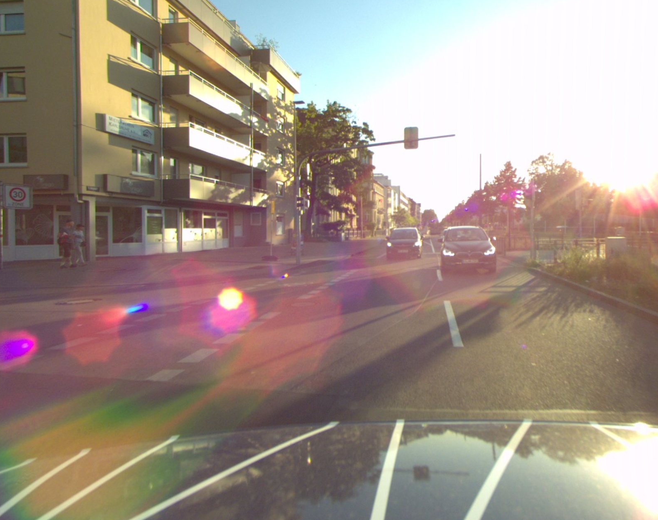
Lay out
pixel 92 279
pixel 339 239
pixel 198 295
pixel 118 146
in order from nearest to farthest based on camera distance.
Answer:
pixel 198 295, pixel 92 279, pixel 118 146, pixel 339 239

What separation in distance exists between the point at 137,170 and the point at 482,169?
109ft

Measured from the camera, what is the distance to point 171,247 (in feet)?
76.1

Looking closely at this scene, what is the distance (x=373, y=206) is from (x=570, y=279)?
66256 millimetres

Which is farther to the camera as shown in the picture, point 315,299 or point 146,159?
point 146,159

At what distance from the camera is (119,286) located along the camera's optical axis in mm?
13387

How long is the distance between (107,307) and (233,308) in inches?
119

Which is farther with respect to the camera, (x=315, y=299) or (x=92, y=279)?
(x=92, y=279)

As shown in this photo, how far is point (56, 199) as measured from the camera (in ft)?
59.7

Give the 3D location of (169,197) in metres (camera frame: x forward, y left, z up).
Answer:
(21.80, 8.11, 3.38)

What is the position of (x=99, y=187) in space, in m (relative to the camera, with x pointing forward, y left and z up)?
(18.35, 9.56, 3.23)

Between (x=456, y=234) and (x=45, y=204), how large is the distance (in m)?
18.1

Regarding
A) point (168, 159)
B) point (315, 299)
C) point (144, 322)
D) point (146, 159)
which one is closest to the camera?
point (144, 322)

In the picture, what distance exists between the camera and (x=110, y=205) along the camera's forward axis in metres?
20.3

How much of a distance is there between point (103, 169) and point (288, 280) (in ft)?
36.1

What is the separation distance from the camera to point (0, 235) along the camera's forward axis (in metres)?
16.3

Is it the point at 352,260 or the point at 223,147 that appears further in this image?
the point at 223,147

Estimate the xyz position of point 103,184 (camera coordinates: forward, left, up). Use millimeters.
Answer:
(18459, 9492, 3380)

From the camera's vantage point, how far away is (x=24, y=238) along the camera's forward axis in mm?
19185

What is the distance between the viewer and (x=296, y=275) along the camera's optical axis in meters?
14.9

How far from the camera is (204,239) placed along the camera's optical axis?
26.0m

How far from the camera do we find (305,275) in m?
14.6

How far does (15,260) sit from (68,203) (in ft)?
11.8
